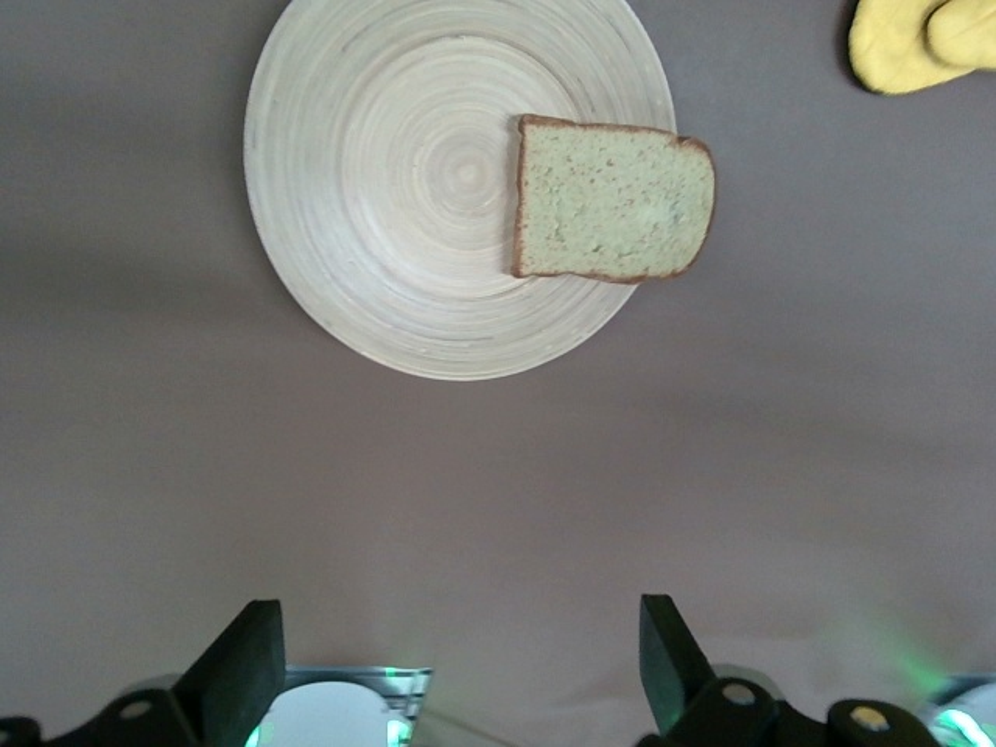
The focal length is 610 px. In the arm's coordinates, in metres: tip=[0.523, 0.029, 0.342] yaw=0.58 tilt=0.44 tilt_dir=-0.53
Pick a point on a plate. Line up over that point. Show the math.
Plate: pixel (389, 101)
Where the gripper would land: (394, 264)
Offset right in the image ~ 0.008 m
Offset up in the image ~ 0.112 m
Image right, in the arm's axes = (cos(yaw), sin(yaw)) = (cos(0.58), sin(0.58)) = (0.836, 0.548)
Image up, in the arm's axes = (-sin(yaw), cos(yaw)) = (-0.548, 0.836)
Move = offset right * image right + offset up * image up = 0.008 * (0.836, 0.548) + 0.112 * (-0.548, 0.836) = (-0.055, 0.098) m
Goal = tip + move = (0.523, 0.029) + (-0.055, 0.098) = (0.468, 0.127) m
Distance to move = sqrt((-0.055)**2 + 0.098**2) = 0.112 m
Lined up to begin with (within 0.02 m)? 0.112 >= 0.02, so no
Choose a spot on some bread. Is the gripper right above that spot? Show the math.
Bread: pixel (617, 201)
Where the gripper would land: (394, 264)
Offset right in the image ~ 0.162 m
Offset up in the image ~ 0.042 m
Image right, in the arm's axes = (cos(yaw), sin(yaw)) = (cos(0.58), sin(0.58)) = (0.836, 0.548)
Image up, in the arm's axes = (-sin(yaw), cos(yaw)) = (-0.548, 0.836)
Move = offset right * image right + offset up * image up = 0.162 * (0.836, 0.548) + 0.042 * (-0.548, 0.836) = (0.112, 0.124) m
Goal = tip + move = (0.523, 0.029) + (0.112, 0.124) = (0.635, 0.153) m
Distance to move = sqrt(0.112**2 + 0.124**2) = 0.167 m
Lined up (within 0.02 m)? 0.167 >= 0.02, so no
